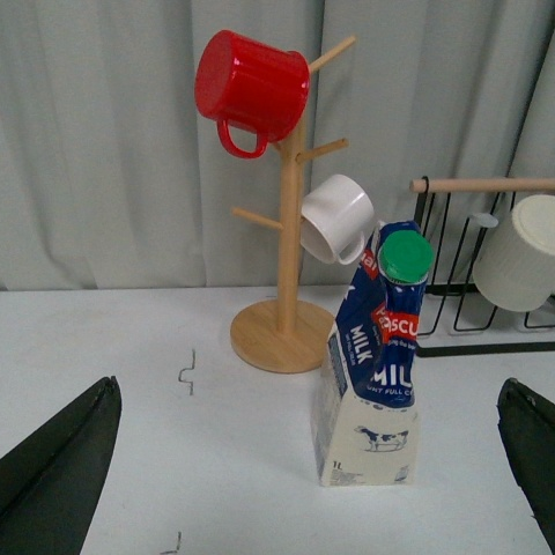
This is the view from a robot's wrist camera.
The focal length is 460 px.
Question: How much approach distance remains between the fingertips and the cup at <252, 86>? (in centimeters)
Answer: ~28.3 cm

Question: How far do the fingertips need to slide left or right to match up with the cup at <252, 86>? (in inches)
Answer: 0.5 in to the left

